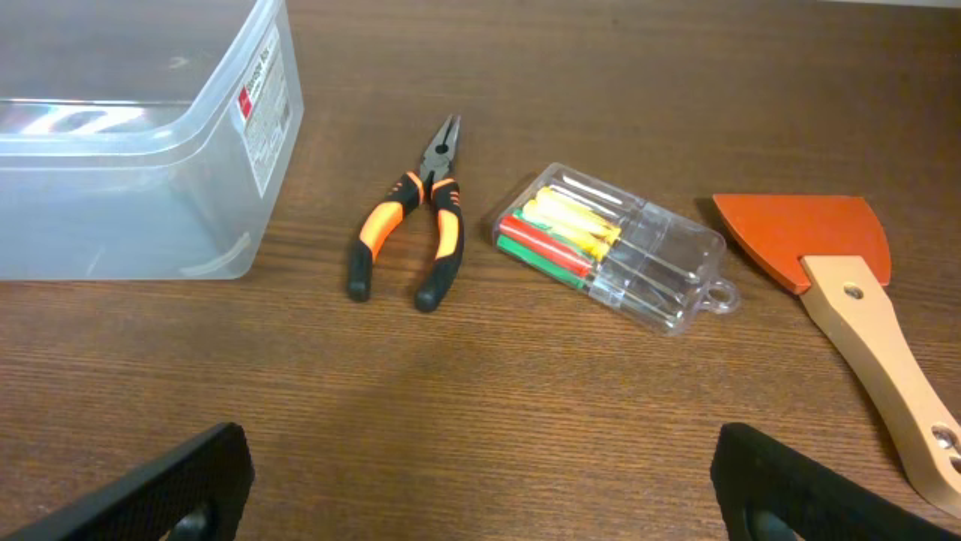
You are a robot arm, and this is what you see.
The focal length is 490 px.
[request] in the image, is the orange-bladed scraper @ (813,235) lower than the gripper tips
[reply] No.
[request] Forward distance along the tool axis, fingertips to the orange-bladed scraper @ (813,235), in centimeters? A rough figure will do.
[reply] Looks like 20 centimeters.
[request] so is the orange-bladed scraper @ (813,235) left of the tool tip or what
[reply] No.
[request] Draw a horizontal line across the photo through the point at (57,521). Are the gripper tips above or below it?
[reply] In the photo, the gripper tips are above the point at (57,521).
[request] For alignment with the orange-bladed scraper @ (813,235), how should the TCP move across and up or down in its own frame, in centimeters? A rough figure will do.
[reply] Go 20 centimeters to the right and 3 centimeters down.
